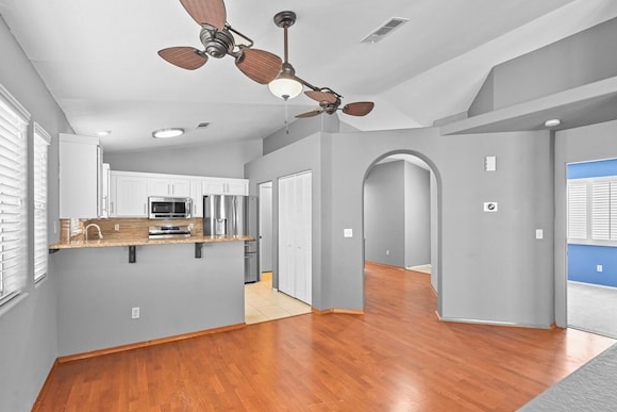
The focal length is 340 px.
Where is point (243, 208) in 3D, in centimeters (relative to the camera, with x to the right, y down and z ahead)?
(-128, 4, 669)

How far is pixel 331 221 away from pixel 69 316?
3.15 metres

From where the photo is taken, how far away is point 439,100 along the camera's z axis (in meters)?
4.79

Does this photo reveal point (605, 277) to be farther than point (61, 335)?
Yes

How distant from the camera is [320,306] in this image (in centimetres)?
475

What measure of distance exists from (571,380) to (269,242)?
284 inches

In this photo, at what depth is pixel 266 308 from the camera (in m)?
5.00

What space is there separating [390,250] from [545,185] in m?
4.87

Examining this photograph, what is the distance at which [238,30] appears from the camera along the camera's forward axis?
8.30ft

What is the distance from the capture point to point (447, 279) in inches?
172

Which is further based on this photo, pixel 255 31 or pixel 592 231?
pixel 592 231

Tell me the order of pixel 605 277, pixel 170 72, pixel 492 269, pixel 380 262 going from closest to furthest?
pixel 170 72, pixel 492 269, pixel 605 277, pixel 380 262

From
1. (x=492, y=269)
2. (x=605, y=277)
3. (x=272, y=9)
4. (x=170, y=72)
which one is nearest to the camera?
(x=272, y=9)

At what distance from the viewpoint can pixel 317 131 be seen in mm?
5233

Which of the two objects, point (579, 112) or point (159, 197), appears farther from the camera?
point (159, 197)

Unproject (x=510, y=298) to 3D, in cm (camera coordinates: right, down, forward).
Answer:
(247, 114, 416)

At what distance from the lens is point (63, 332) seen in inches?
126

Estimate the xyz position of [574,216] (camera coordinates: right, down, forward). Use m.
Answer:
(4.88, 0.20, 6.23)

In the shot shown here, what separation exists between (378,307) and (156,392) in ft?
10.7

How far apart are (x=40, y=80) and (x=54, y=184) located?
0.90 metres

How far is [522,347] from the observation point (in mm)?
3484

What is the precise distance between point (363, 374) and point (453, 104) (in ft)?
12.5

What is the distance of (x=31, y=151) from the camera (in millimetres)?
2353
